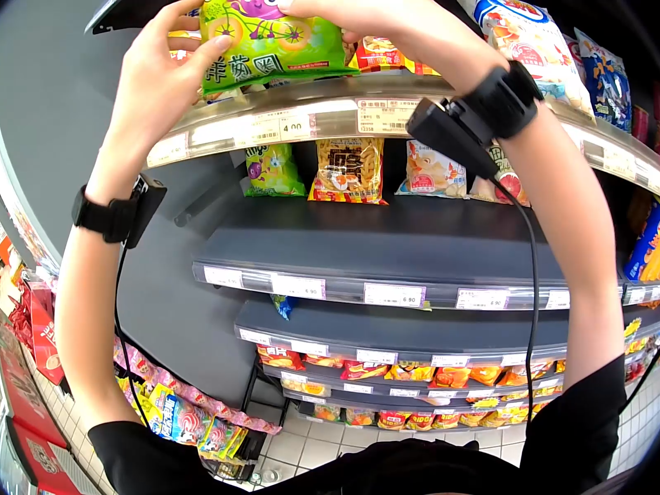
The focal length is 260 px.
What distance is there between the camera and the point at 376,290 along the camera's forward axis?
40.1 cm

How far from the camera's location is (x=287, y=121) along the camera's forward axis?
23.9cm

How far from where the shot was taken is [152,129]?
0.133 metres

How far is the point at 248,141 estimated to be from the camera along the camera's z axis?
0.257 meters

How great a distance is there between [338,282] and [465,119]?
0.327m

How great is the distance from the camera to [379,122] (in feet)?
0.716

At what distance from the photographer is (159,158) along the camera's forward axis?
0.960 ft

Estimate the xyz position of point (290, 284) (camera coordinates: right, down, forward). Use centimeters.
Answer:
(-6.9, 6.4, 44.0)

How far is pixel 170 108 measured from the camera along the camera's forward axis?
0.137 m

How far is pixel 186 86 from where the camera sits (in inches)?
5.46

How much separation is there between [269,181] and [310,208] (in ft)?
0.403

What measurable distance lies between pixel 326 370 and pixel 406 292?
22.06 inches

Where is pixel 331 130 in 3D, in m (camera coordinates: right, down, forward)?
(0.003, -0.115, 0.233)

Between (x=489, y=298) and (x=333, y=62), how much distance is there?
0.396 m

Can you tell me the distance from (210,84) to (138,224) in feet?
0.525

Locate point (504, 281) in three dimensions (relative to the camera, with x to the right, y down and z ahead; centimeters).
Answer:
(30.8, 5.9, 36.8)

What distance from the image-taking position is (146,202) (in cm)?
18.7

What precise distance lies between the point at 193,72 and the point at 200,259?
0.440 m
